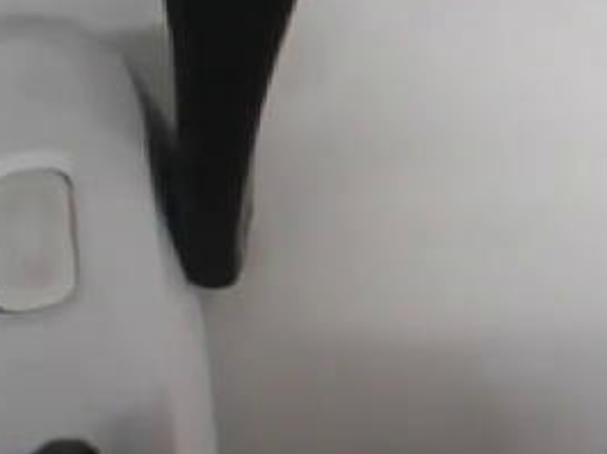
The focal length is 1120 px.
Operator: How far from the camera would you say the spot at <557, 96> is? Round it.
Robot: Approximately 15 cm.
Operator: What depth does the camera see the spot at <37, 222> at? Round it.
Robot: Somewhere near 13 cm.
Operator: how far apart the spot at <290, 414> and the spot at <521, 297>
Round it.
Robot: 3 cm or so.
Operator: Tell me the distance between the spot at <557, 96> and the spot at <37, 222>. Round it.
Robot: Looks like 7 cm.
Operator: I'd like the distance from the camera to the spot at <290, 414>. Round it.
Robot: Close to 14 cm.
